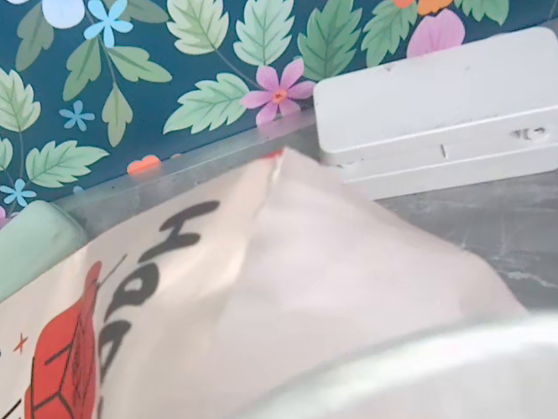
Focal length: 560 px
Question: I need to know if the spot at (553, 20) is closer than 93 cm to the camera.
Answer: Yes.

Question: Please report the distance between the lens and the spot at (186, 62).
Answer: 46.3 cm.

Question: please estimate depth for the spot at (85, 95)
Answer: 45.5 cm.

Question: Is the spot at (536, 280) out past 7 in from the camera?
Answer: Yes.

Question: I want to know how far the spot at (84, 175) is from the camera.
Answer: 50.6 cm.

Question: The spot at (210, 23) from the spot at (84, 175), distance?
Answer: 17.2 cm.

